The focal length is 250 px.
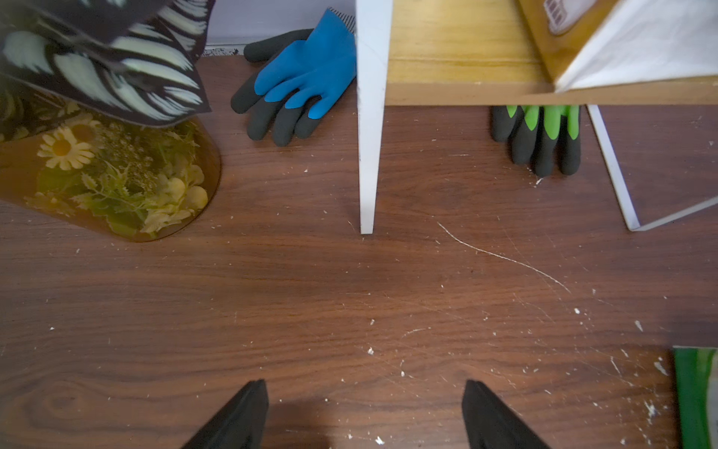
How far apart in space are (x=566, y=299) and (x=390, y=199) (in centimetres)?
19.4

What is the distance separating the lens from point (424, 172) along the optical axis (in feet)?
0.923

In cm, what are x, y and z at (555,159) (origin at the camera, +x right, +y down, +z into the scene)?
(22.5, -9.0, 28.9)

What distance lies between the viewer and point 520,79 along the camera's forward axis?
104 mm

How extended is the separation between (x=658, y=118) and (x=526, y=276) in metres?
0.271

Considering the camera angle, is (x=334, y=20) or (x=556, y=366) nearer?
(x=556, y=366)

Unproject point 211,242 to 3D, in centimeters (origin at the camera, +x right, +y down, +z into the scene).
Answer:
(-14.9, 0.0, 25.4)

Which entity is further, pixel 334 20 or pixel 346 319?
pixel 334 20

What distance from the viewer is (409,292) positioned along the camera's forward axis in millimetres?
243

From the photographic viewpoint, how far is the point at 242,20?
0.333 metres

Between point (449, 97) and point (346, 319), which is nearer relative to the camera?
point (449, 97)

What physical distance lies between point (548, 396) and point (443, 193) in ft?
0.650

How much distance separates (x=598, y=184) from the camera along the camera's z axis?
0.282 metres

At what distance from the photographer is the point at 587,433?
0.213 meters

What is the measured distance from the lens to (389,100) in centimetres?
11.2

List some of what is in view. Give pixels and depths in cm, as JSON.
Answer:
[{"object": "amber pot", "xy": [116, 182], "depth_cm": 19.0}, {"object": "blue glove", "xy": [303, 78], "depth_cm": 28.6}, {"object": "green glove", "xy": [539, 136], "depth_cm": 27.8}]

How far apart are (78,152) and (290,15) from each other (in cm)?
29.4

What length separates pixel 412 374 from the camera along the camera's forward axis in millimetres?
223
